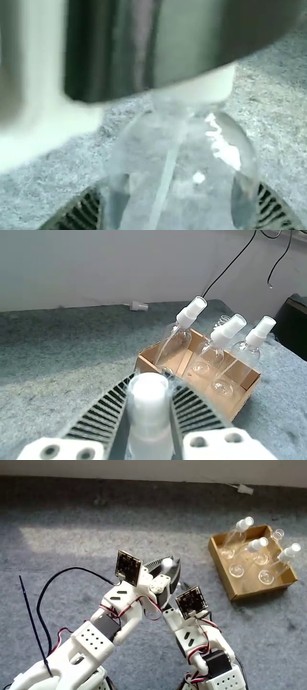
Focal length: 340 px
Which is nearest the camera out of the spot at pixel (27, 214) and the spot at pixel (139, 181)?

The spot at pixel (139, 181)

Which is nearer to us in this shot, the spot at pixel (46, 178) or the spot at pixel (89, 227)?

The spot at pixel (89, 227)

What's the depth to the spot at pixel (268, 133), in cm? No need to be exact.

26 cm

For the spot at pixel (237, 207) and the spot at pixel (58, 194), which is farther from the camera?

The spot at pixel (58, 194)

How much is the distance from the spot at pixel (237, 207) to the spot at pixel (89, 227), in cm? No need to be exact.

4 cm

